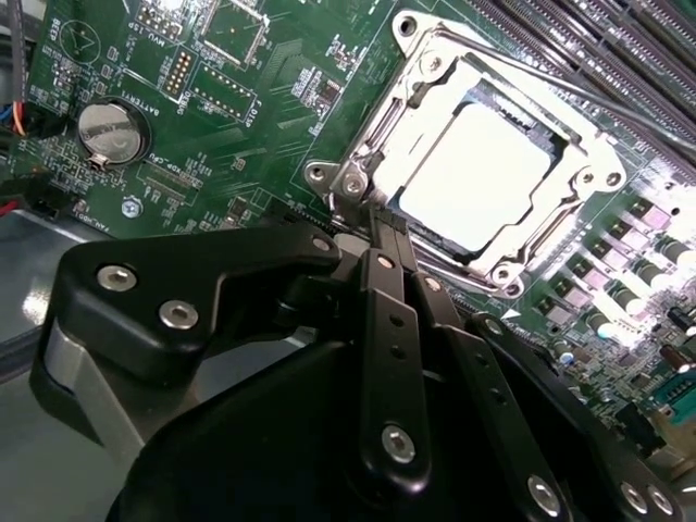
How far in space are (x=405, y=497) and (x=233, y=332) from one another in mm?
55

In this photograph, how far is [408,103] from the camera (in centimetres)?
13.9

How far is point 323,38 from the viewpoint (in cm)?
13.5

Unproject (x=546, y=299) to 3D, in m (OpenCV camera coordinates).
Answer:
(0.084, 0.018, 0.181)

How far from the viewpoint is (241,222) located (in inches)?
6.41

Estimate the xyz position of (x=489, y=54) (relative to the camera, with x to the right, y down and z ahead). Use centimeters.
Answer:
(4.5, -6.4, 13.4)

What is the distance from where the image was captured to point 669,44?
0.136 metres

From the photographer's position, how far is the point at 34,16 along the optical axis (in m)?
0.130

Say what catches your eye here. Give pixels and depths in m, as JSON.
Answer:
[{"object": "cpu cover", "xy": [496, 255], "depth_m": 0.164}]

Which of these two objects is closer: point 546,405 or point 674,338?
point 546,405

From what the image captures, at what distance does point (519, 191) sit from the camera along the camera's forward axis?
0.152 m

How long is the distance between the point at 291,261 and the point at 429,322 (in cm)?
3.8

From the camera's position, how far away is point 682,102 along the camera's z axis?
5.70 inches

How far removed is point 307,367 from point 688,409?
21.2 centimetres

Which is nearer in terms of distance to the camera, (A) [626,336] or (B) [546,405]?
(B) [546,405]

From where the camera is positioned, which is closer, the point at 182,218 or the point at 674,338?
the point at 182,218

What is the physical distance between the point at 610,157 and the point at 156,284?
0.155m

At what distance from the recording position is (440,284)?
0.130 meters
